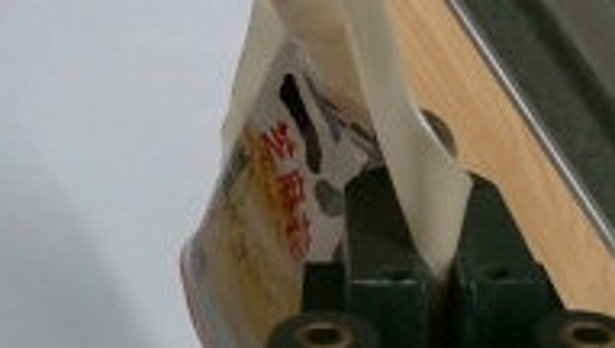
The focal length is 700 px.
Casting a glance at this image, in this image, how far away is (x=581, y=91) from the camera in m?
1.384

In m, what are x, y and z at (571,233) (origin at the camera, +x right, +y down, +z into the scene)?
(0.176, 0.040, 0.454)

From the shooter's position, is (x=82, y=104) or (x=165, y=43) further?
(x=165, y=43)

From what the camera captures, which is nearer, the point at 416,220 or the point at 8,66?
the point at 416,220

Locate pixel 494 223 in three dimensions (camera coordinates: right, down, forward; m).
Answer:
(0.025, 0.007, 0.090)

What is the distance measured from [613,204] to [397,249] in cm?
134.5

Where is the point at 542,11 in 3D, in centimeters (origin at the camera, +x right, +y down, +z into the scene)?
(49.4, -34.1, 143.8)

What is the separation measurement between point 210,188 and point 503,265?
28.6cm

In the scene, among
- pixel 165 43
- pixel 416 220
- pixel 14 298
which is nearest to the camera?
pixel 416 220

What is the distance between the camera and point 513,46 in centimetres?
137.3

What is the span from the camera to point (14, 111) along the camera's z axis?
1.108 feet

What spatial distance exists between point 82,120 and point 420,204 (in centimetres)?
28.8

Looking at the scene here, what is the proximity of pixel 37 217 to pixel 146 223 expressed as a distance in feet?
0.158

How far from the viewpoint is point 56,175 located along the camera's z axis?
1.091ft

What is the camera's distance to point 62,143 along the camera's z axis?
13.38 inches

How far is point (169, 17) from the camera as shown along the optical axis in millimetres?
387

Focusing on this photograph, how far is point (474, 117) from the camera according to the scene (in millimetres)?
463

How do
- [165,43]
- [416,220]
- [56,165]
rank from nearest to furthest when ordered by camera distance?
[416,220] → [56,165] → [165,43]

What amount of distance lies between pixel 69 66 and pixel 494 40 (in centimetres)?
113.6

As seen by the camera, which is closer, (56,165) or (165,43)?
(56,165)

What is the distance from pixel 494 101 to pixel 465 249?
408 mm

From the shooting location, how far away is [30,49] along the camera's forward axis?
0.353 metres

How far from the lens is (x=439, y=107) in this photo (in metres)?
0.455
